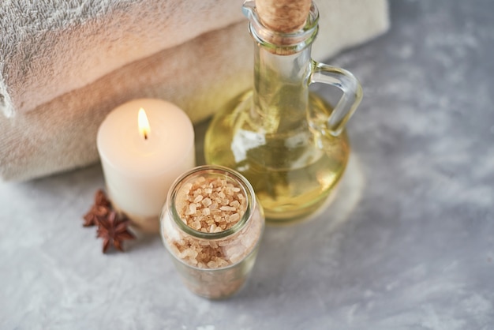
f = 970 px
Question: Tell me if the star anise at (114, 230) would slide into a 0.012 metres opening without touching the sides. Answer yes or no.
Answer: No

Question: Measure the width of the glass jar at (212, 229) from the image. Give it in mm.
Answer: Close to 63 millimetres.

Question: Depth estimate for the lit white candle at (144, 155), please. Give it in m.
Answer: It's 0.63 metres away.

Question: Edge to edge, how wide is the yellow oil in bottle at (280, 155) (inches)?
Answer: Probably around 4 inches.

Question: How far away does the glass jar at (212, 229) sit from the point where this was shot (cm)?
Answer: The camera is 58 centimetres from the glass jar at (212, 229).

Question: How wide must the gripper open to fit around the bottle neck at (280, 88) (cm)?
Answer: Probably around 3 centimetres.

